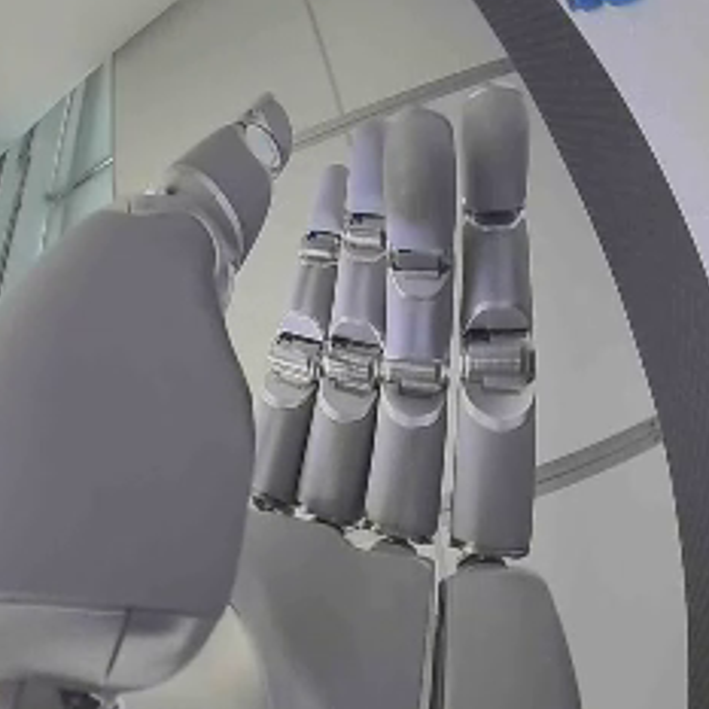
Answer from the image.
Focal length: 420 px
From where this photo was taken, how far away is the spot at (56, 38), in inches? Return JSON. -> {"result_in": 37.6}
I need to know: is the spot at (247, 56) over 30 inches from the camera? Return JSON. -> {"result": true}
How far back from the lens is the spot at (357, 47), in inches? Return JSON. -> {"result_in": 46.5}
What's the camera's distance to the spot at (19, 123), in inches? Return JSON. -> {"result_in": 45.3}
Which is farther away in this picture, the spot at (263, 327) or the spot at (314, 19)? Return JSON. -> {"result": "spot at (314, 19)"}
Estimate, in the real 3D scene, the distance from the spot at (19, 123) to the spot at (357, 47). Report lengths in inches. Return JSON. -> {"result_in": 53.1}
